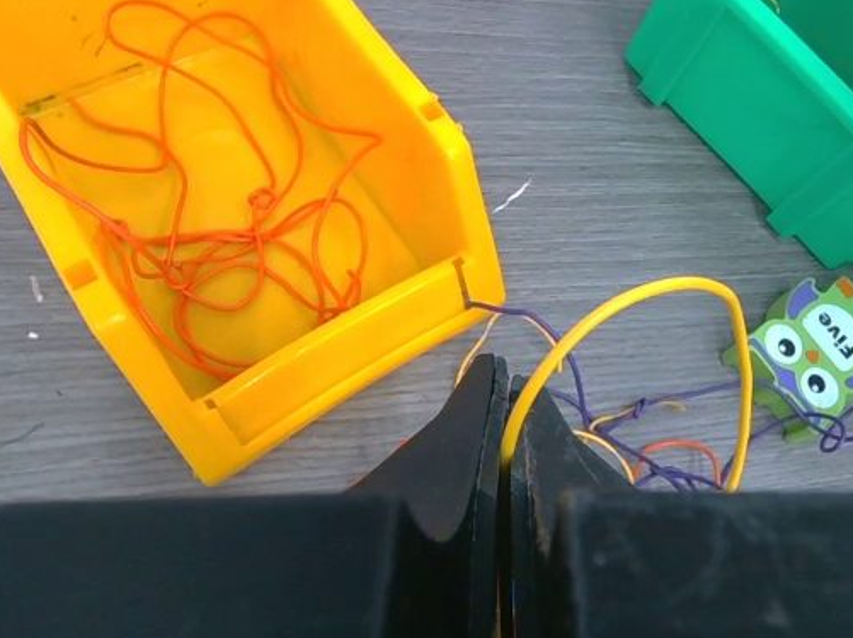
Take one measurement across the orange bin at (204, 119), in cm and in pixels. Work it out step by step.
True size ≈ 11.9 cm
Endpoints: (35, 226), (365, 19)
Size in pixels = √((365 - 35)² + (226 - 19)²) = 390 px
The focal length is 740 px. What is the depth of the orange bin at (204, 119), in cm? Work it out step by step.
Depth = focal length × true size / size in pixels = 740 × 11.9 / 390 = 22.6 cm
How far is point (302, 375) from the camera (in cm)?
23.4
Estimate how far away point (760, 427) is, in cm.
31.0
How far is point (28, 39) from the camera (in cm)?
25.3
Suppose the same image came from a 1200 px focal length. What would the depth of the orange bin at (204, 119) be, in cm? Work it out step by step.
Depth = focal length × true size / size in pixels = 1200 × 11.9 / 390 = 36.6 cm
